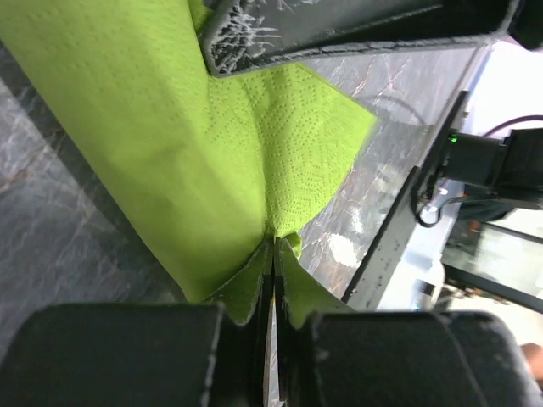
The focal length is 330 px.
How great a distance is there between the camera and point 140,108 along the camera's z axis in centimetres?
7.9

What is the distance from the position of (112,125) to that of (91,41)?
18 millimetres

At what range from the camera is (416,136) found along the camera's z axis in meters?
0.335

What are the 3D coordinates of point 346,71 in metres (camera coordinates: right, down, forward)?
(0.037, -0.071, 0.176)

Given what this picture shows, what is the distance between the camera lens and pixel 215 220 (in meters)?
0.110

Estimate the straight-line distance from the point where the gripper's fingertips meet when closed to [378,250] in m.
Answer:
0.225

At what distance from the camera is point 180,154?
9.2 centimetres

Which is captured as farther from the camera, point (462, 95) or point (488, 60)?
point (488, 60)

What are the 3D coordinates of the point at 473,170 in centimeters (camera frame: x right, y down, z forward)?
(24.0, -4.2, 40.1)

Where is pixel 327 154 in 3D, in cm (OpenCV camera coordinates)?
(2.1, -2.1, 14.1)

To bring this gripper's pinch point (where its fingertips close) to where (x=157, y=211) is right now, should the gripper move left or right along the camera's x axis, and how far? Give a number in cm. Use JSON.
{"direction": "left", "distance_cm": 3.3}

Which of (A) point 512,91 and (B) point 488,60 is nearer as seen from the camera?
(B) point 488,60

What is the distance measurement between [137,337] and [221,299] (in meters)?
0.050

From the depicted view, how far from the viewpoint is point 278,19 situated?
8.6 cm

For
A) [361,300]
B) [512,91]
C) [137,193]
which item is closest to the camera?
[137,193]

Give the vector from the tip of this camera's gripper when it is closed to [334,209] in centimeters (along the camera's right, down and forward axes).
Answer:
(4.0, -1.5, 7.1)

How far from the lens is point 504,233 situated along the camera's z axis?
4051 millimetres

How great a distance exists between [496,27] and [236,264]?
0.350ft

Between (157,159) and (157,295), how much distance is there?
5.1cm

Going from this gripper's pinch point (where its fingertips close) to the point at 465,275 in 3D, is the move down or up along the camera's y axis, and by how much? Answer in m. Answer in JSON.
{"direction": "down", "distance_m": 0.865}

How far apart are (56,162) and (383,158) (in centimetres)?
24.1

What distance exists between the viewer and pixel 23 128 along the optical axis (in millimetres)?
69

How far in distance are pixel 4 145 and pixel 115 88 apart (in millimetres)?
25

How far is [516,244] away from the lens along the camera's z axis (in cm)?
395.7

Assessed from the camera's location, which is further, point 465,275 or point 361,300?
point 465,275

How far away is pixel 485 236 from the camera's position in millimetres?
4161

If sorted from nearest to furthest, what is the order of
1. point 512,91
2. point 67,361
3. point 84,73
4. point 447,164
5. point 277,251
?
point 67,361 < point 84,73 < point 277,251 < point 447,164 < point 512,91
